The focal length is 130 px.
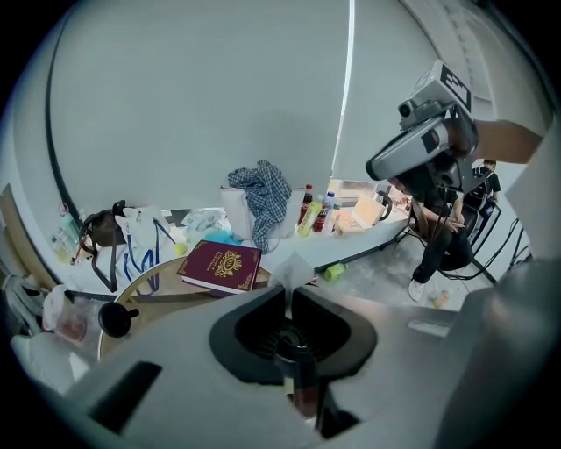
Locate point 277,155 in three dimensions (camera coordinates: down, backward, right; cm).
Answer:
(-30.8, -56.7, -3.1)

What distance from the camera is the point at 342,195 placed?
1141mm

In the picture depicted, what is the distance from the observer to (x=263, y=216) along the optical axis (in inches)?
19.38

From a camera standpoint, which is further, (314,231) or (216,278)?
(314,231)

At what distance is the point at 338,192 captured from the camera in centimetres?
111.7

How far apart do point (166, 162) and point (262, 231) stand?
1.696 ft

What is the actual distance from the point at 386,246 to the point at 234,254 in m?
1.50

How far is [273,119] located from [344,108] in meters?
0.40

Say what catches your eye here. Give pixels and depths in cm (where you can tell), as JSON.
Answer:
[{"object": "tea bag", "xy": [294, 267]}, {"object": "dark red book", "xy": [223, 267], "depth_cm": 35.7}, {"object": "checked cloth", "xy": [262, 197], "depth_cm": 50.9}]

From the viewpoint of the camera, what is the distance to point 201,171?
49.9 centimetres

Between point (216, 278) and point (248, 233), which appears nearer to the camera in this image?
point (216, 278)

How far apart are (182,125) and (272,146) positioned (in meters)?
0.39

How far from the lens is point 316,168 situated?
654 mm

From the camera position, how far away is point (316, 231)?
726 millimetres

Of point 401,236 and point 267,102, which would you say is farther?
point 401,236

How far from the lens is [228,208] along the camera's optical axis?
53.1 cm

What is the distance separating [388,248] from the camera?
125.2 cm

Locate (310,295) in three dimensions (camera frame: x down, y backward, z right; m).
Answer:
(0.053, -0.090, 0.020)
